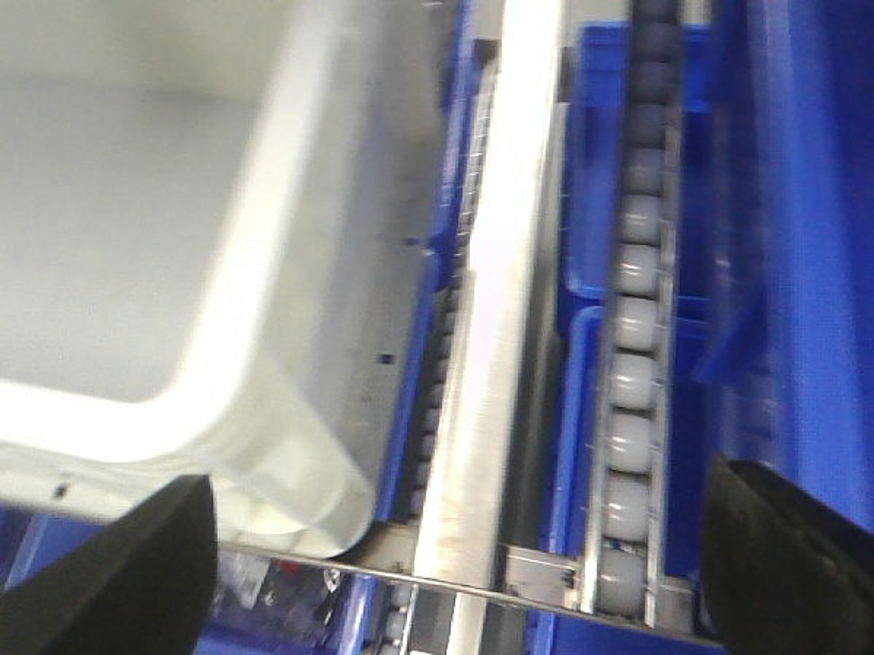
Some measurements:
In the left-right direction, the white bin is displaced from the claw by 15.3 cm to the left.
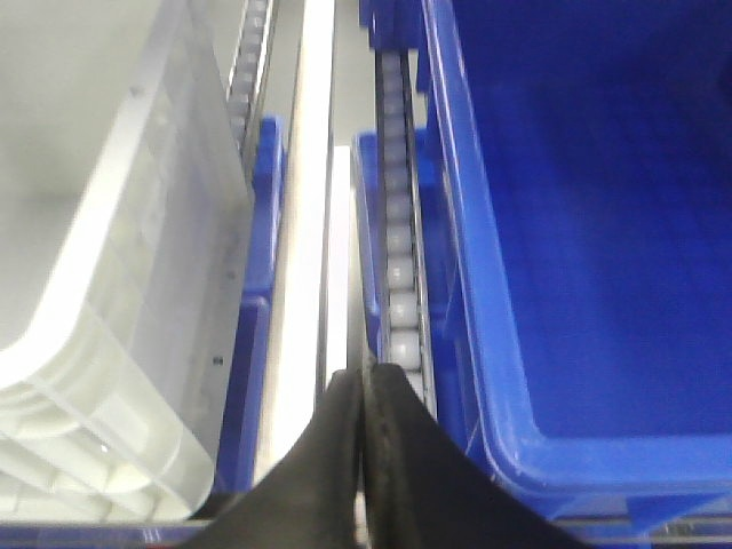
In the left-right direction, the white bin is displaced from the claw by 9.7 cm to the left.
